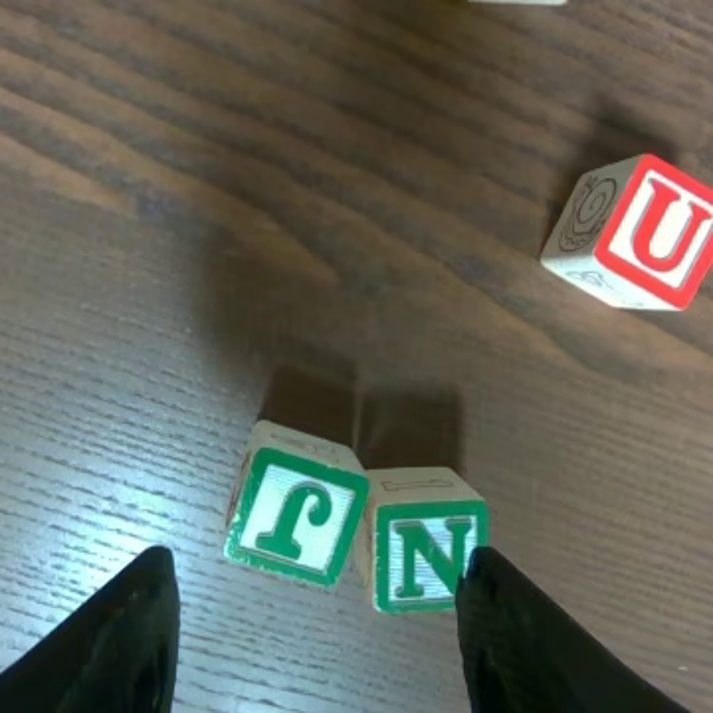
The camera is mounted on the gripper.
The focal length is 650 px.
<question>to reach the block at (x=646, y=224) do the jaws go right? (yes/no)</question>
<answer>Yes</answer>
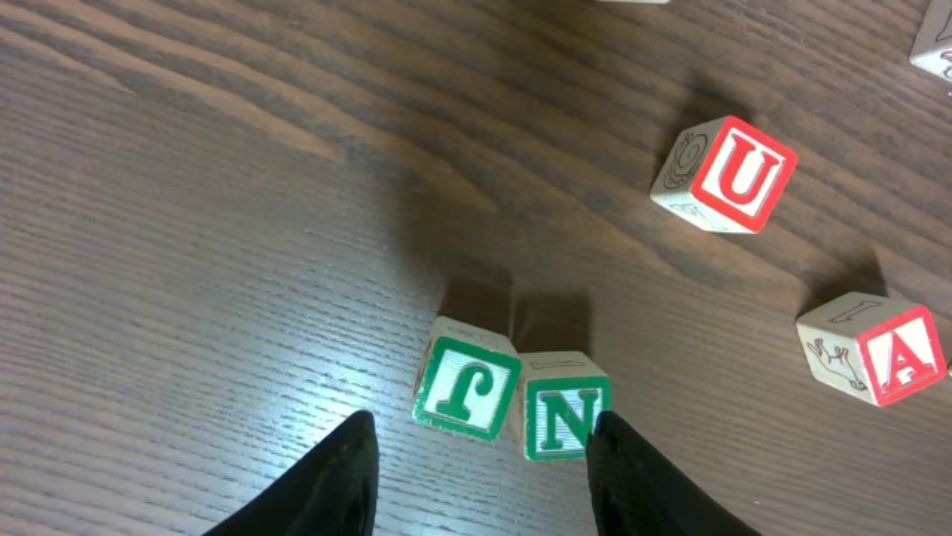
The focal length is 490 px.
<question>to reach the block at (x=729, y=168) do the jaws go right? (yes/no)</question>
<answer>Yes</answer>
